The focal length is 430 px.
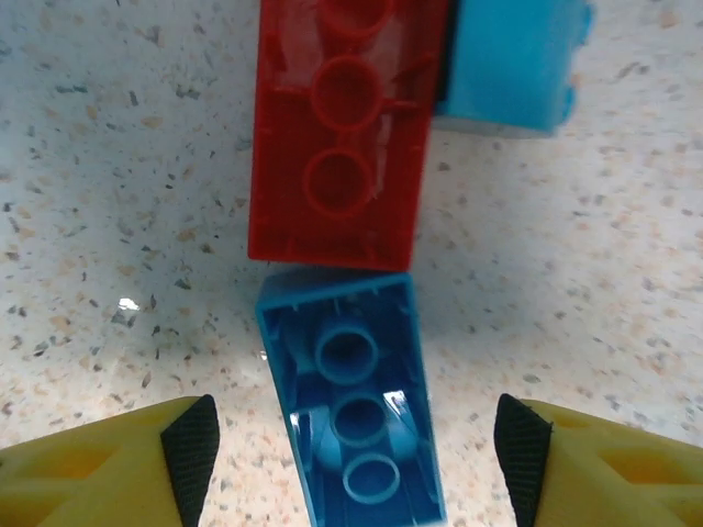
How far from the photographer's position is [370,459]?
3.78 inches

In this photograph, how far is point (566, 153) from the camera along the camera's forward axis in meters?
0.104

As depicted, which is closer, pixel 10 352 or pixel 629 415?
pixel 10 352

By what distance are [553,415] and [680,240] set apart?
71 millimetres

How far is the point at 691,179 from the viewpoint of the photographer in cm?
10.9

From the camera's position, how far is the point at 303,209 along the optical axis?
0.264ft

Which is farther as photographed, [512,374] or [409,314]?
[512,374]

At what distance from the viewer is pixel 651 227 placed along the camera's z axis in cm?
11.1

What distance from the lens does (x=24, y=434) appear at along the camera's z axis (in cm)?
11.0

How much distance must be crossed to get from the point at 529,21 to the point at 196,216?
0.078 m

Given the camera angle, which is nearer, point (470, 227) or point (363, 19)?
point (363, 19)

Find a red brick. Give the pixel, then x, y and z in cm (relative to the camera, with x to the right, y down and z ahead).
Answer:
(342, 132), at (-0.2, -2.4, 7.7)

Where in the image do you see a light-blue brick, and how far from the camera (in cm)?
(511,60), 7.0 cm

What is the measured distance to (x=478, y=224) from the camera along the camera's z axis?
0.107 metres

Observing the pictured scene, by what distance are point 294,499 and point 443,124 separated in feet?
0.359

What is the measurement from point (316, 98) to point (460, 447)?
4.08 inches

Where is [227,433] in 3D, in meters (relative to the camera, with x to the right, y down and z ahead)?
(-0.034, 0.046, 0.116)

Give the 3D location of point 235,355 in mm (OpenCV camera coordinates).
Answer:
(-30, 24, 110)

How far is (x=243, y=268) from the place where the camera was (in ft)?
0.342

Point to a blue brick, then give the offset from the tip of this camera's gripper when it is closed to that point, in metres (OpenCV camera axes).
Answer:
[357, 407], offset (0.000, -0.001, 0.004)
